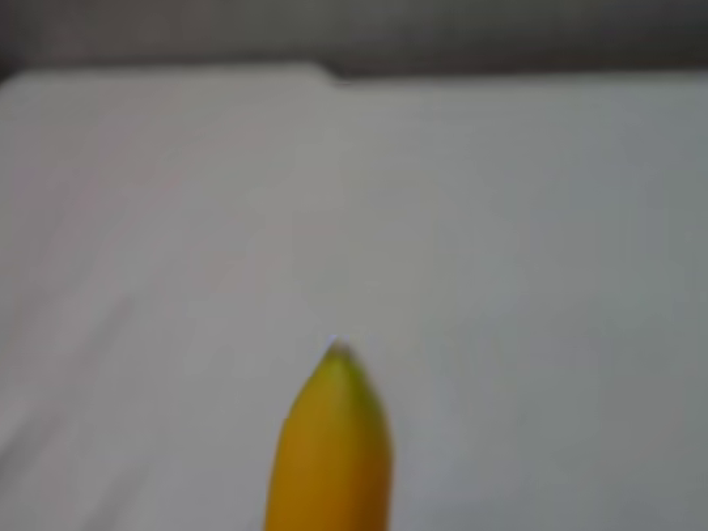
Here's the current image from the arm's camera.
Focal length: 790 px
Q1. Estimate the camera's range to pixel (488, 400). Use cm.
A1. The depth is 35 cm.

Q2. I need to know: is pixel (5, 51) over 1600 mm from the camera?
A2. no

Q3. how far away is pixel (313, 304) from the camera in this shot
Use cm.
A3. Looks like 42 cm.

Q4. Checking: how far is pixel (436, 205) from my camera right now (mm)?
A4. I'd estimate 448 mm.

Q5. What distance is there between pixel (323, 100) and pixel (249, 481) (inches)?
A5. 12 in

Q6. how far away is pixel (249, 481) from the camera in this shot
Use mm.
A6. Depth: 356 mm.

